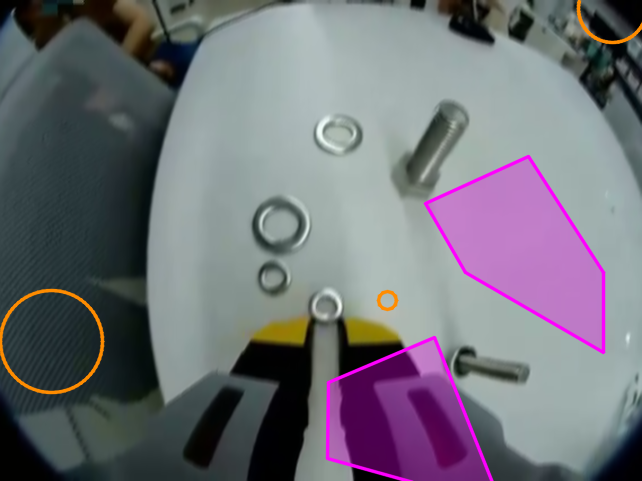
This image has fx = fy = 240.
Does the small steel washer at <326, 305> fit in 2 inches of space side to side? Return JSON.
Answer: {"estimate": true}
